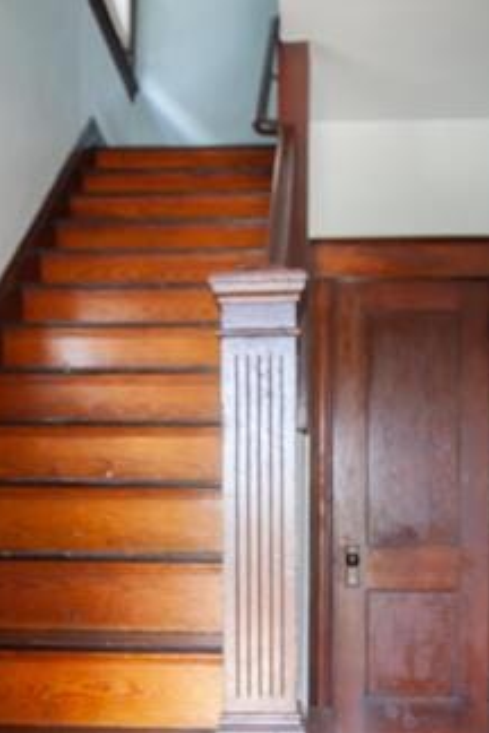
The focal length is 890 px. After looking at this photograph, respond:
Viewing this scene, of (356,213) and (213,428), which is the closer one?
(213,428)

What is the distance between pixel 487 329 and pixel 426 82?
98cm

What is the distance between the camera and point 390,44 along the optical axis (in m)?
3.60

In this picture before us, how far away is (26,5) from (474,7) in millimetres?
1669

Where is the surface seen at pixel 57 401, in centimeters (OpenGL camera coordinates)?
(-61, -13, -298)

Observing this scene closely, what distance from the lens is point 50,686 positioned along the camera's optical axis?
1.99 meters

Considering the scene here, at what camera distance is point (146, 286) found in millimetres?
3424

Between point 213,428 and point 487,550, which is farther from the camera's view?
point 487,550

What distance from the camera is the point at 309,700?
139 inches

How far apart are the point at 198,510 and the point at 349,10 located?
1895 mm

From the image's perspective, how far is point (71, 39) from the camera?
4.45m

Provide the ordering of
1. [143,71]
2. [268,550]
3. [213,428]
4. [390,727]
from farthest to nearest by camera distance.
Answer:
[143,71]
[390,727]
[213,428]
[268,550]

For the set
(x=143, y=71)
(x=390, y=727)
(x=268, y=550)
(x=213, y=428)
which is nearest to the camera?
(x=268, y=550)

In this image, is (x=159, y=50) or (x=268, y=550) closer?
(x=268, y=550)

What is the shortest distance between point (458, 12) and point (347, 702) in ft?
8.40

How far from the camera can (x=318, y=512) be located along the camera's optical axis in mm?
3695

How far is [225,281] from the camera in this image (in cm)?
181

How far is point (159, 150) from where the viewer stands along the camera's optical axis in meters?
4.66

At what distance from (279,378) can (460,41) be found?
2232 millimetres

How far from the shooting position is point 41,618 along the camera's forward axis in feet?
7.40

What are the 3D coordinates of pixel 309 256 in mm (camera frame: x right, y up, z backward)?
(267, 417, -3877)

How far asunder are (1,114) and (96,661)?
2.21m

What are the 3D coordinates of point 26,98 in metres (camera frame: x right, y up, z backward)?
(-0.83, 0.97, -3.75)
